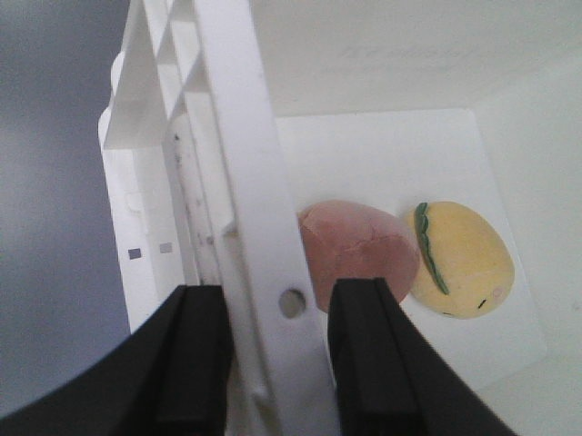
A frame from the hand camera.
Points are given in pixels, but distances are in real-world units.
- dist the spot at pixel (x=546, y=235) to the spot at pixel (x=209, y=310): 15.6 in
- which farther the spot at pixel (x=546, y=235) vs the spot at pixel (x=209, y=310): the spot at pixel (x=546, y=235)
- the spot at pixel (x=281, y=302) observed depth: 3.4 in
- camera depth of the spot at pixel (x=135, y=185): 13.6 in
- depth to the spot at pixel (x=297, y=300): 3.4 in
